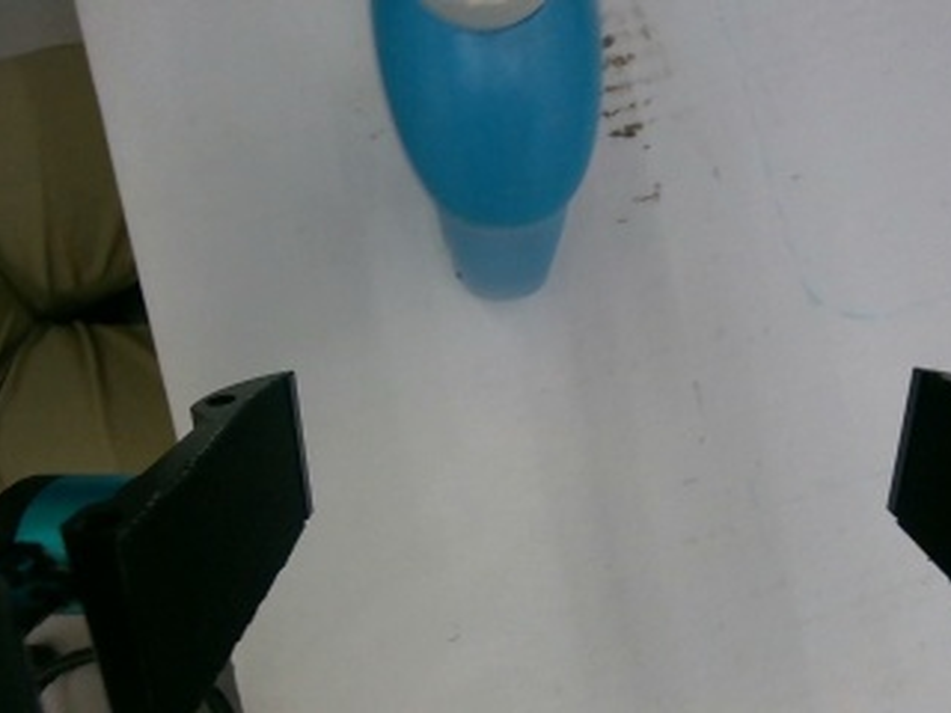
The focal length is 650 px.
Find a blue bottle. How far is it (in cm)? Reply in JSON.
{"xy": [488, 60], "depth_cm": 13.2}
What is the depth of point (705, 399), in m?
0.298
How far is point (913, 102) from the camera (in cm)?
30.9
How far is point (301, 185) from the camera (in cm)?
29.9
